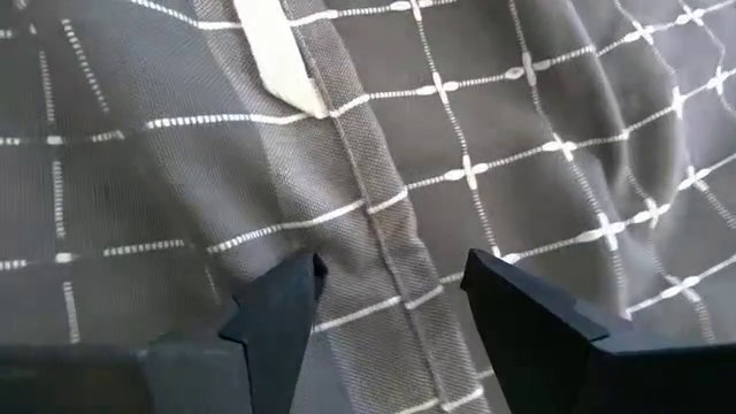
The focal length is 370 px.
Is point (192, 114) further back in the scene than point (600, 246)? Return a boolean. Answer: false
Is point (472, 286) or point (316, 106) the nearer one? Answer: point (472, 286)
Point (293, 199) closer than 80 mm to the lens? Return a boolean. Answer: false
